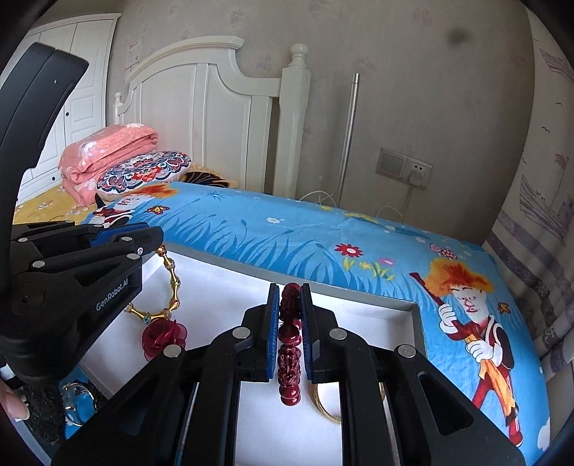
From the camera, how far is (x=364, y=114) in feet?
1.950

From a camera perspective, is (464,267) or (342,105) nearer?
(464,267)

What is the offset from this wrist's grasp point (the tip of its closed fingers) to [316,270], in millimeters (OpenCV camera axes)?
(33, 5, 142)

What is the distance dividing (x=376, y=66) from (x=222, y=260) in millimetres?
707

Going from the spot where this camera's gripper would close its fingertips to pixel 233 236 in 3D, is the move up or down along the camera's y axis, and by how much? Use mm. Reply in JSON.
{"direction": "up", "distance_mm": 38}

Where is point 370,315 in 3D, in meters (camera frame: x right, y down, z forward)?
(0.083, 0.079, 0.205)

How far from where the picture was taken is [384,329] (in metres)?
0.194

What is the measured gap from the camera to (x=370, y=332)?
0.192 meters

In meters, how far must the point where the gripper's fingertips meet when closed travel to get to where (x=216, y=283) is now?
0.121

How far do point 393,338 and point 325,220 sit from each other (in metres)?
0.234

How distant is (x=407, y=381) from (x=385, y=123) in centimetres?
71.5

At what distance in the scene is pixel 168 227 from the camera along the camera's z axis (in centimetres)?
31.5

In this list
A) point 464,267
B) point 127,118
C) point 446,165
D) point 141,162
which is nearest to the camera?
point 464,267

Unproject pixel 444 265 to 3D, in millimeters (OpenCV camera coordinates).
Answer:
(260, 47, 301)

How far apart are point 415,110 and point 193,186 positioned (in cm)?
65.8

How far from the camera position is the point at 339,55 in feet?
1.720

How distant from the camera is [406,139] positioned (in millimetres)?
571

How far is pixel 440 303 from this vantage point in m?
0.232

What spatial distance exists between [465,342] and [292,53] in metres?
0.827

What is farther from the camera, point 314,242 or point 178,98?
point 178,98

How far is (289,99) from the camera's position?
23.95 inches

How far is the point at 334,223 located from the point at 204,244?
0.700 ft

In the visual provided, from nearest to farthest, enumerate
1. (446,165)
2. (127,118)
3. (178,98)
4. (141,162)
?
1. (446,165)
2. (141,162)
3. (178,98)
4. (127,118)

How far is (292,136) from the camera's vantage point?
668 mm

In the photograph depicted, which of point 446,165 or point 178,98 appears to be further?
point 178,98

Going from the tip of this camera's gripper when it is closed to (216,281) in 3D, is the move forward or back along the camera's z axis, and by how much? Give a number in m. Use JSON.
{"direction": "forward", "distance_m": 0.094}

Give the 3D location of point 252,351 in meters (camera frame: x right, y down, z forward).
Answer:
(-0.012, 0.038, 0.067)
